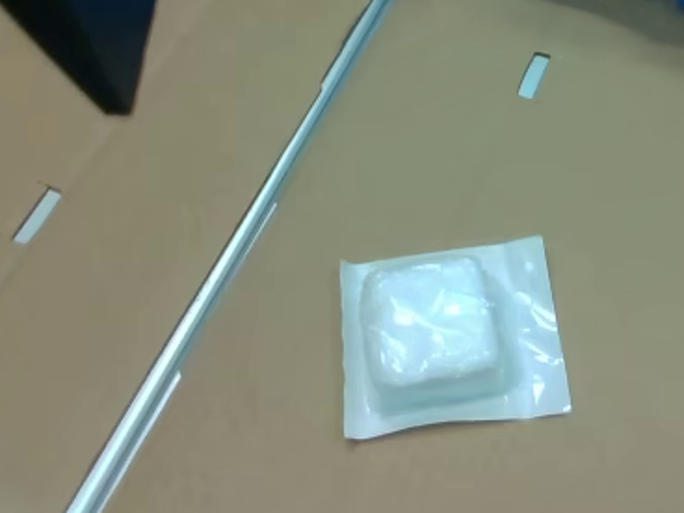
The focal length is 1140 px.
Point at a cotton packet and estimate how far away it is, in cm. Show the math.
Location: (452, 341)
Endpoints: (345, 350), (555, 324)
Span in the image = sqrt((555 - 345)**2 + (350 - 324)**2) = 212 px
Actual span ~ 8.3 cm
Depth = focal length * actual span / span in the image = 1140 * 8.3 / 212 = 44.6 cm
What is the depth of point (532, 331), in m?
0.455
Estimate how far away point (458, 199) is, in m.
0.493
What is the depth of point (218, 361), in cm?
44.9
